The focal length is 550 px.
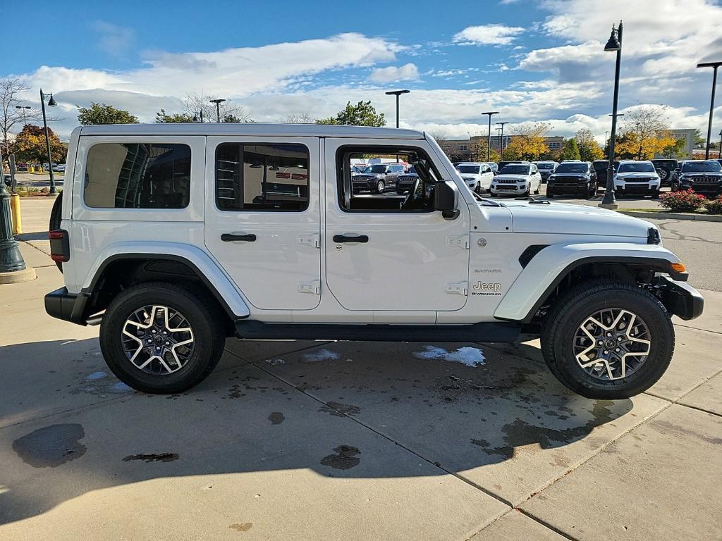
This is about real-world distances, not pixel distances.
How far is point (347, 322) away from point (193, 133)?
1.79 metres

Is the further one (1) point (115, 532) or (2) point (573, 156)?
(2) point (573, 156)

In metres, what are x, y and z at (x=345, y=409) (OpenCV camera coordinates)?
(-0.11, 0.99, 3.93)

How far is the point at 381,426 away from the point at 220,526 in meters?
1.31

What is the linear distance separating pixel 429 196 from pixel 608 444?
2050 mm

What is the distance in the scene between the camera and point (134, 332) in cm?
417

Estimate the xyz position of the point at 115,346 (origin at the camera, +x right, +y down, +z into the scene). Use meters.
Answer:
(-1.83, 0.57, 4.11)

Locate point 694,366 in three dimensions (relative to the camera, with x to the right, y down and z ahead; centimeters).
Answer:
(287, 83, 475)

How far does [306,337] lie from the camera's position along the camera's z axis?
13.6 feet

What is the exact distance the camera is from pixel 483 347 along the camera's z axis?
5.31 m

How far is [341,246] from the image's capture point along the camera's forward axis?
158 inches

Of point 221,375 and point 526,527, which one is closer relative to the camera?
point 526,527

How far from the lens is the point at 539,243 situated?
3943 millimetres

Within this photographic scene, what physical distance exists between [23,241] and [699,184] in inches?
940

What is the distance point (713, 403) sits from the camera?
158 inches

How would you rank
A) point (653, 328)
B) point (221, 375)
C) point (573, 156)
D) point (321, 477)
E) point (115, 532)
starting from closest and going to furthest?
1. point (115, 532)
2. point (321, 477)
3. point (653, 328)
4. point (221, 375)
5. point (573, 156)

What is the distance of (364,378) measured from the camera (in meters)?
4.52

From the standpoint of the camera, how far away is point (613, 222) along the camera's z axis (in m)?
4.02

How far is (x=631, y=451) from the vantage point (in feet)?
11.0

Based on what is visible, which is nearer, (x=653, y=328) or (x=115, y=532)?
(x=115, y=532)

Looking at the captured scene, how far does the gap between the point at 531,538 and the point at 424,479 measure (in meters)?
0.66

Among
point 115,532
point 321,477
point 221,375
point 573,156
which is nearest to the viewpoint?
point 115,532

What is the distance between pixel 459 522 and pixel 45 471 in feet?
7.59
